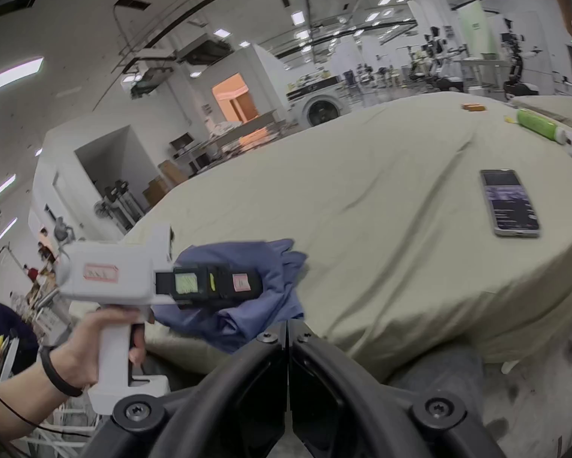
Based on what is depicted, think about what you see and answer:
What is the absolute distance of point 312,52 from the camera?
6.102 m

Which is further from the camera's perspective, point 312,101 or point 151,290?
point 312,101

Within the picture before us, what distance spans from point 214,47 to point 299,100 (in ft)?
16.584

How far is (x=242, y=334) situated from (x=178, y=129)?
24.687 feet

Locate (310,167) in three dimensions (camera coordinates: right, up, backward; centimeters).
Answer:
(6.7, 17.1, -58.0)

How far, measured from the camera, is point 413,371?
0.578 feet

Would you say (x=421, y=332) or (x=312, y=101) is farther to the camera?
(x=312, y=101)

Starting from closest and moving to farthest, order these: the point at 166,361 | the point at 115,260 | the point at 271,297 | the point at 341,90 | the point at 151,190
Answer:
the point at 115,260 < the point at 271,297 < the point at 166,361 < the point at 341,90 < the point at 151,190

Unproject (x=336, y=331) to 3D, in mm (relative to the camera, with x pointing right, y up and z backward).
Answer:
(51, -105, -199)

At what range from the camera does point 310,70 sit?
6529 mm

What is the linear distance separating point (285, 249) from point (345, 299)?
0.126m

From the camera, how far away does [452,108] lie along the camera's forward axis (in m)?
0.557

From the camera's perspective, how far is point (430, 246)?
21.9 centimetres

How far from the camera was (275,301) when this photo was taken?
0.236 m

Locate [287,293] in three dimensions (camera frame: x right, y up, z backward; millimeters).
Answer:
(1, -78, -251)

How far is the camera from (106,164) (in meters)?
5.007

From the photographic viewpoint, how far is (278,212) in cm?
44.9

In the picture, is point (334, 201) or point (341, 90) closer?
point (334, 201)

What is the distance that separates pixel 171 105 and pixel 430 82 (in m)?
7.684

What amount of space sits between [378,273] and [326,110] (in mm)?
2330

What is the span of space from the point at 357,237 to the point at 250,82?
7.543 m

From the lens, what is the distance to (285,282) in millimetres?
265

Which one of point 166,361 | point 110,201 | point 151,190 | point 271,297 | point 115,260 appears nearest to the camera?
point 115,260
